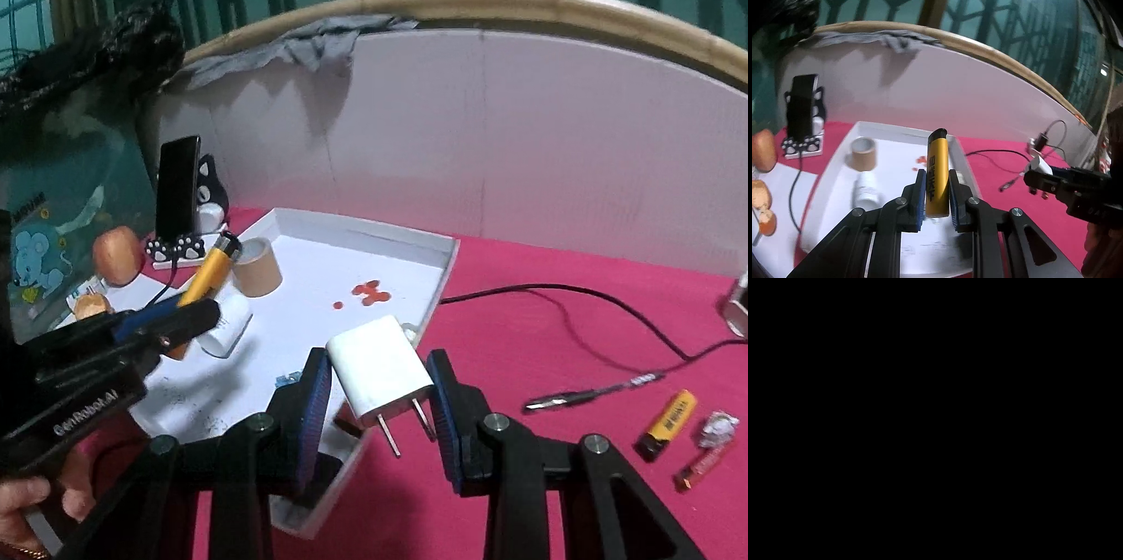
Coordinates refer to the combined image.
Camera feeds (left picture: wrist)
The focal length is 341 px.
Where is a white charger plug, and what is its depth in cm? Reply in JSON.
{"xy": [379, 371], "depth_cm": 10.2}
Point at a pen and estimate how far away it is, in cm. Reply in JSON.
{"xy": [592, 394], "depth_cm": 22.6}
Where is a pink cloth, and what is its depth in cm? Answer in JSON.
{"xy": [584, 365], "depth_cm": 25.6}
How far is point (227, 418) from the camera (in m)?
0.25
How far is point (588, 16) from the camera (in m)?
0.23
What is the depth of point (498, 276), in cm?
35.9
